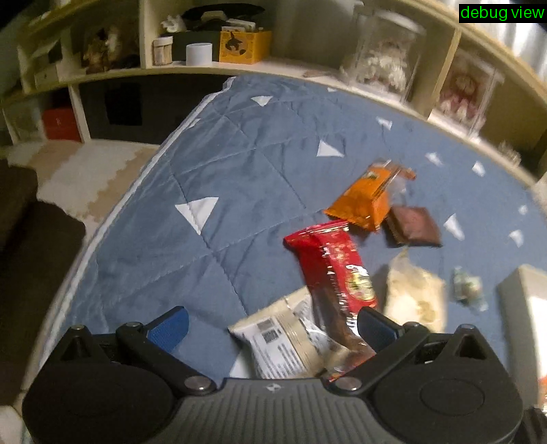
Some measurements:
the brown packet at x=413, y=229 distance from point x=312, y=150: 0.154 m
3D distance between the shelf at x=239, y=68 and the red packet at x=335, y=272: 0.533 m
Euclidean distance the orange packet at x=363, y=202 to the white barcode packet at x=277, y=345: 0.159 m
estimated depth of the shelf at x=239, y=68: 0.474 m
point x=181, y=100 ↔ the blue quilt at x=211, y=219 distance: 0.532 m
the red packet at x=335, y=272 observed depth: 0.188 m
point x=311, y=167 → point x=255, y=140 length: 0.079 m
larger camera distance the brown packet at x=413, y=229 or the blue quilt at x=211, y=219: The brown packet
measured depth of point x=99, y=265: 0.186 m
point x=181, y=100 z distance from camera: 0.556 m
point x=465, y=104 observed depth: 0.415 m
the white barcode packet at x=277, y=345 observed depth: 0.150 m
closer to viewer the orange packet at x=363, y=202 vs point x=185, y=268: Point x=185, y=268
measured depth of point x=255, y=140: 0.295 m
